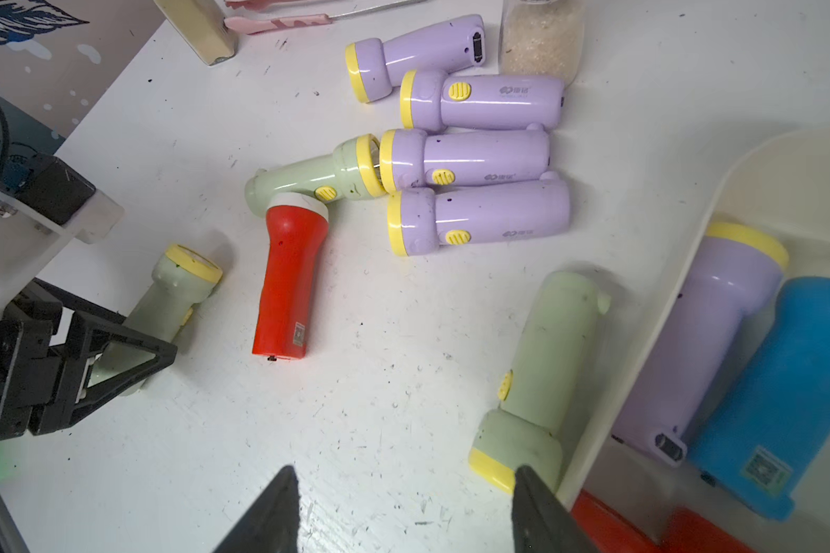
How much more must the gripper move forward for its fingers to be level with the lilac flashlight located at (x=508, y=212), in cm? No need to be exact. 17 centimetres
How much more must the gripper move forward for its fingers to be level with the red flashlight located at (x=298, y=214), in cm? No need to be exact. 20 centimetres
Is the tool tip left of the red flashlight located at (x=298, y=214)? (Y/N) N
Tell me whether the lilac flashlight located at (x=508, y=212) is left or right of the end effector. right
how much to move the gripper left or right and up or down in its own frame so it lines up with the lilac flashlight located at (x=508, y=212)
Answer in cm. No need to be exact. 7 centimetres to the right, then 2 centimetres up
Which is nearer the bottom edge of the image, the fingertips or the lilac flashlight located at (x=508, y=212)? the fingertips
